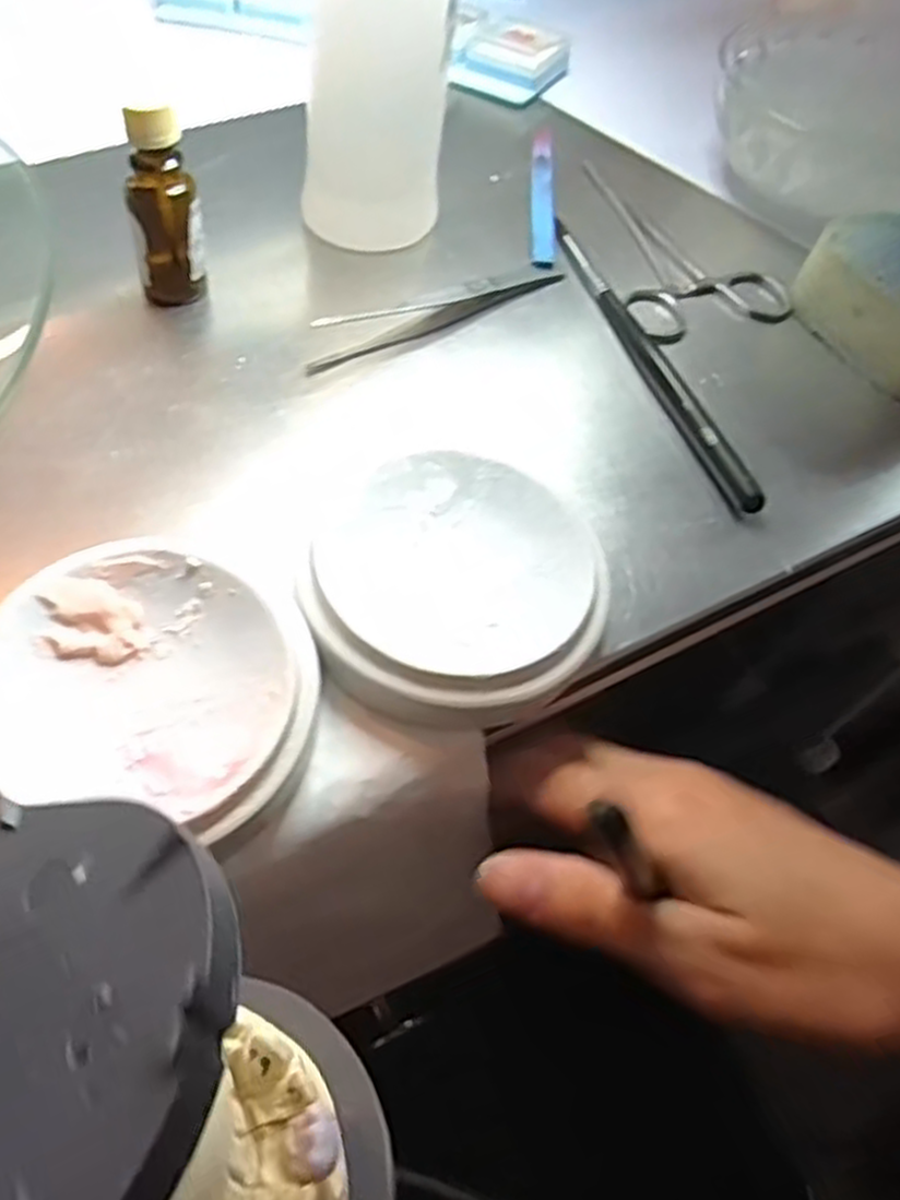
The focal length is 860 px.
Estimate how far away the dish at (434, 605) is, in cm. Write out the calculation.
Edge pixels: (296, 587), (610, 587)
True size across the line of sight ≈ 9.3 cm
Size in pixels = 610 - 296 = 314 px
Distance = focal length * true size / size in pixels = 860 * 9.3 / 314 = 25.5 cm
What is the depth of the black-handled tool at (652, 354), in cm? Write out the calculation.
Edge pixels: (557, 227), (756, 514)
True size across the line of sight ≈ 13.3 cm
Size in pixels = sqrt((756 - 557)^2 + (514 - 227)^2) = 349 px
Distance = focal length * true size / size in pixels = 860 * 13.3 / 349 = 32.8 cm
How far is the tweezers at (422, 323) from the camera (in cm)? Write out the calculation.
Edge pixels: (306, 375), (547, 274)
True size across the line of sight ≈ 10.3 cm
Size in pixels = sqrt((547 - 306)^2 + (375 - 274)^2) = 261 px
Distance = focal length * true size / size in pixels = 860 * 10.3 / 261 = 33.9 cm
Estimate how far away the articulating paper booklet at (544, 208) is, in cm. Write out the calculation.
Edge pixels: (541, 132), (544, 270)
True size across the line of sight ≈ 6.2 cm
Size in pixels = sqrt((544 - 541)^2 + (270 - 132)^2) = 138 px
Distance = focal length * true size / size in pixels = 860 * 6.2 / 138 = 38.6 cm
